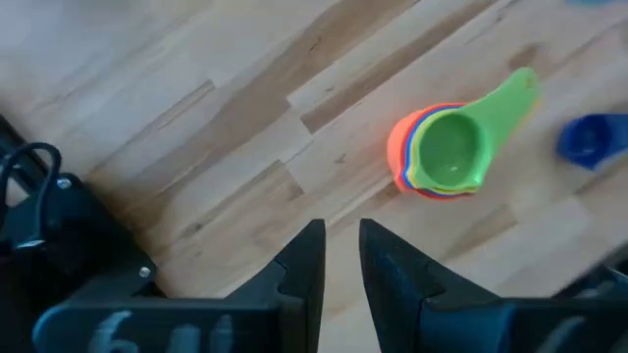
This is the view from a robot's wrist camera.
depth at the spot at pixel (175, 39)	29.2cm
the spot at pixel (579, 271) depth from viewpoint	36.9cm
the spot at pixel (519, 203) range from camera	34.9cm
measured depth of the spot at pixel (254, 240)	32.8cm
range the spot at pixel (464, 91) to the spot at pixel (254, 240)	26.5cm
